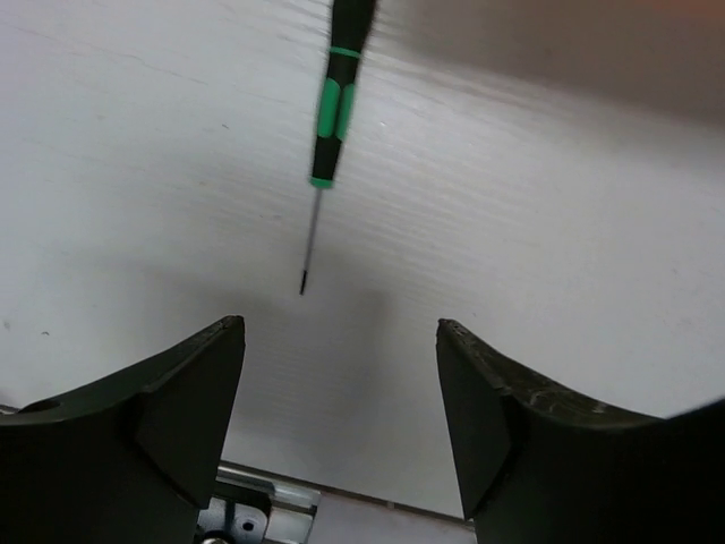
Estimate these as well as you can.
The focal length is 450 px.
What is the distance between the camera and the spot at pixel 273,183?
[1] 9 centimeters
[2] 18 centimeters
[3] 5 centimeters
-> 2
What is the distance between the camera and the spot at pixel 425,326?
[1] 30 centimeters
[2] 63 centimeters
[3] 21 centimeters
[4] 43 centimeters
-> 3
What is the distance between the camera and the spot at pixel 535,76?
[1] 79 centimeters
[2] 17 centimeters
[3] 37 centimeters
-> 2
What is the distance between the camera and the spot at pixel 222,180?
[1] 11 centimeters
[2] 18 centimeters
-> 2
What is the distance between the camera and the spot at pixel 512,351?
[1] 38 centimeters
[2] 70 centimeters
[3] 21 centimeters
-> 3
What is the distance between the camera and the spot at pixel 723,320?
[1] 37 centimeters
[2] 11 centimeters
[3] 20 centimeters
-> 3
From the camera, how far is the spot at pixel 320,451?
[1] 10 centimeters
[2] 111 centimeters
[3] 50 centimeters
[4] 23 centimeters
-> 4
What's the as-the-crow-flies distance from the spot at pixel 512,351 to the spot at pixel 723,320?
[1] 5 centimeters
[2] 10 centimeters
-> 2
